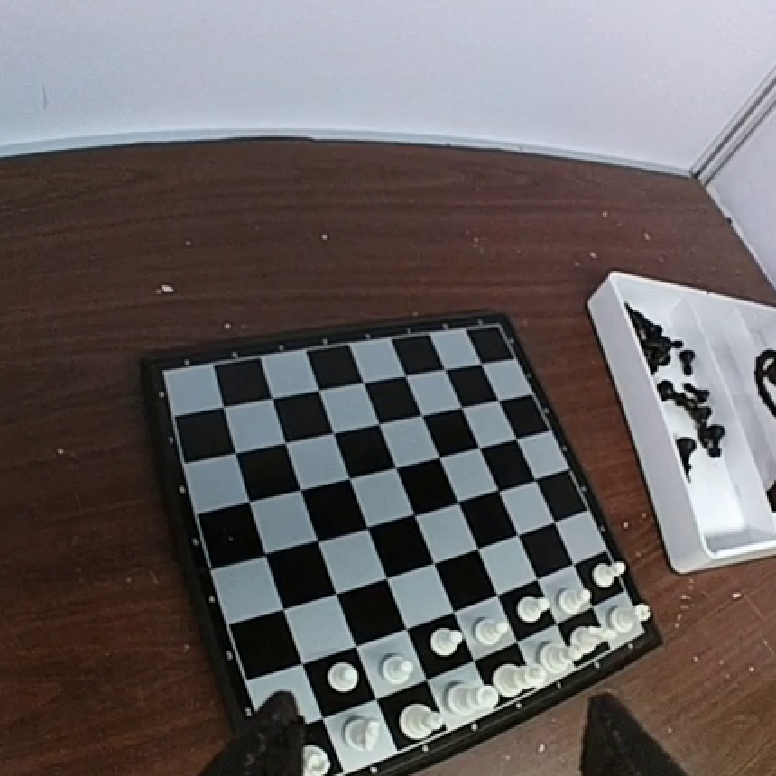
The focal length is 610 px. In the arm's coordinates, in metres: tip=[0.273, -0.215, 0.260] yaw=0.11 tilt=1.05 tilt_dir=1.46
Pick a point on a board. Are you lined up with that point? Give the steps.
Board: at (376, 486)
Going straight down, the gripper lands at: (281, 745)
Error right in the image ≈ 0.041 m
Error up in the image ≈ 0.158 m
Image right, in the arm's axes = (cos(yaw), sin(yaw)) = (cos(0.11), sin(0.11)) = (0.994, 0.110)
Image up, in the arm's axes = (-sin(yaw), cos(yaw)) = (-0.110, 0.994)
Move = error right * image right + error up * image up = 0.041 * (0.994, 0.110) + 0.158 * (-0.110, 0.994) = (0.023, 0.162) m
Goal = tip + move = (0.273, -0.215) + (0.023, 0.162) = (0.296, -0.053) m
Distance to move = sqrt(0.023^2 + 0.162^2) = 0.164 m
Lined up (within 0.02 m)? 0.164 >= 0.02, so no
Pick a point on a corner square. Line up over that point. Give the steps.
Corner square: at (203, 435)
Going straight down, the gripper lands at: (281, 745)
Error right in the image ≈ -0.068 m
Error up in the image ≈ 0.168 m
Image right, in the arm's axes = (cos(yaw), sin(yaw)) = (cos(0.11), sin(0.11)) = (0.994, 0.110)
Image up, in the arm's axes = (-sin(yaw), cos(yaw)) = (-0.110, 0.994)
Move = error right * image right + error up * image up = -0.068 * (0.994, 0.110) + 0.168 * (-0.110, 0.994) = (-0.086, 0.160) m
Goal = tip + move = (0.273, -0.215) + (-0.086, 0.160) = (0.187, -0.055) m
Distance to move = sqrt((-0.086)^2 + 0.160^2) = 0.182 m
Lined up before moving (within 0.02 m)? 0.182 >= 0.02, so no
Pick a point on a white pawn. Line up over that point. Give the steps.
White pawn: at (419, 720)
Going straight down, the gripper lands at: (281, 745)
Error right in the image ≈ 0.067 m
Error up in the image ≈ 0.018 m
Image right, in the arm's axes = (cos(yaw), sin(yaw)) = (cos(0.11), sin(0.11)) = (0.994, 0.110)
Image up, in the arm's axes = (-sin(yaw), cos(yaw)) = (-0.110, 0.994)
Move = error right * image right + error up * image up = 0.067 * (0.994, 0.110) + 0.018 * (-0.110, 0.994) = (0.065, 0.025) m
Goal = tip + move = (0.273, -0.215) + (0.065, 0.025) = (0.338, -0.190) m
Distance to move = sqrt(0.065^2 + 0.025^2) = 0.070 m
Lined up before moving (within 0.02 m)? 0.070 >= 0.02, so no
